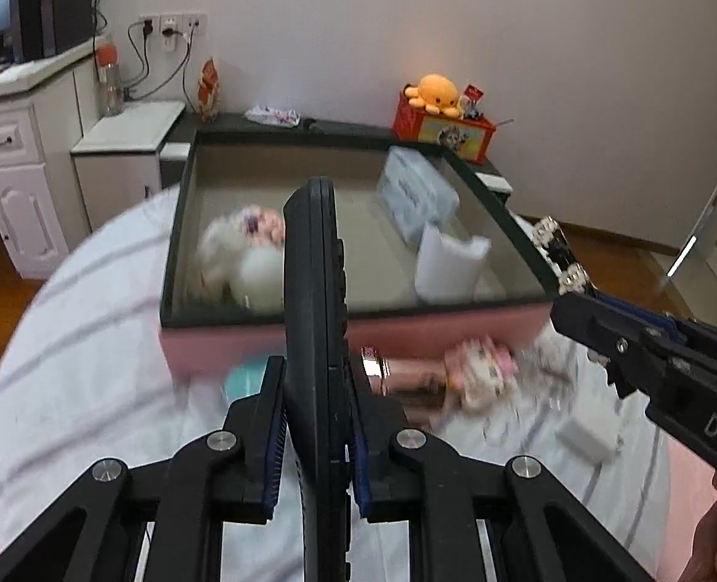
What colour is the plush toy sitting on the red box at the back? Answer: The plush toy is orange.
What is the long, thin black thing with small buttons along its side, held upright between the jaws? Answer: It looks like a remote control.
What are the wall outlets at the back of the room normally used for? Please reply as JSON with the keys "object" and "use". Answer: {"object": "wall outlets", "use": "supplying electricity to plugged-in devices"}
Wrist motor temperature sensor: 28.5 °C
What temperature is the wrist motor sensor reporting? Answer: The wrist motor sensor is reporting 28.5 °C.
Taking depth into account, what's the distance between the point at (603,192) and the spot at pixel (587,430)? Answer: 213.8 cm
